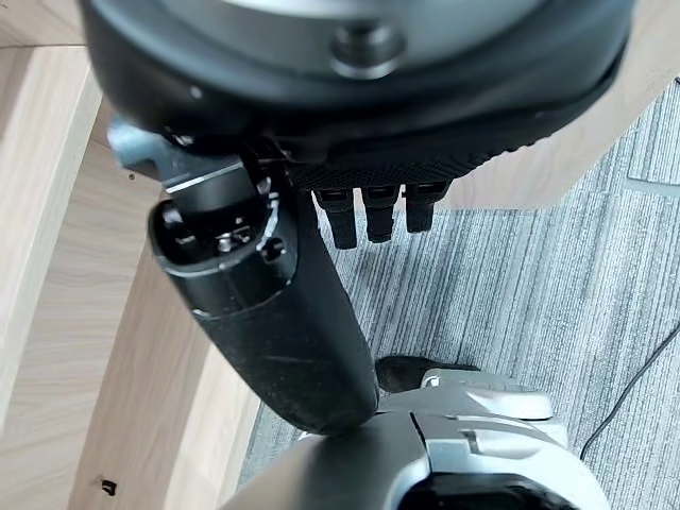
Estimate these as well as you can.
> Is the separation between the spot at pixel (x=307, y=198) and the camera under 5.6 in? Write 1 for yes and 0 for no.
1
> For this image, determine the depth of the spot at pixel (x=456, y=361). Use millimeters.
It's about 576 mm away.
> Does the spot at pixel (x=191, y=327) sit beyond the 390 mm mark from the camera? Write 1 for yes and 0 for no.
1
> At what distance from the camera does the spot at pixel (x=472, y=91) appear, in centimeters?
The camera is 5.1 cm from the spot at pixel (x=472, y=91).
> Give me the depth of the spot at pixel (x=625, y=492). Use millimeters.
It's about 489 mm away.
